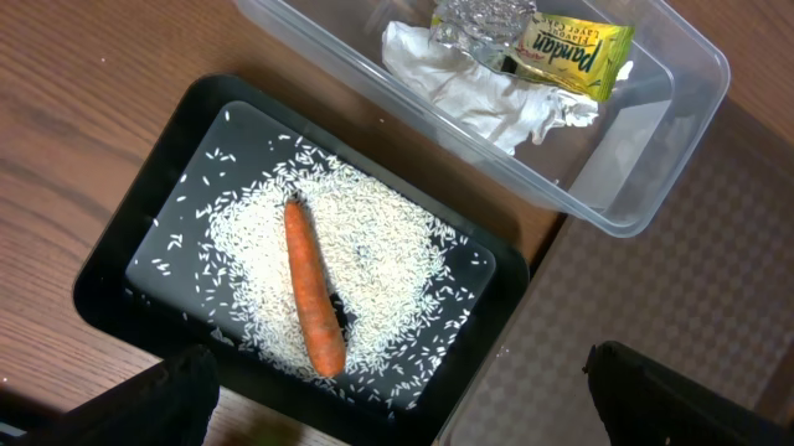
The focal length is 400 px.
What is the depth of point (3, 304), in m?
0.284
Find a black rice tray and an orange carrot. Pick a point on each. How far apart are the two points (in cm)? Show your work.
Black rice tray: pixel (161, 279), depth ≈ 29.6 cm
Orange carrot: pixel (324, 340), depth ≈ 29.2 cm
Difference in the image plane ≈ 12.9 cm
Depth difference = 29.6 - 29.2 = 0.4 cm
Distance = √(difference in the image plane² + depth difference²) = √(12.9² + 0.4²) = 12.9 cm
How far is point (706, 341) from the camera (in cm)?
37.9
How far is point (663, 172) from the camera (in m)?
0.254
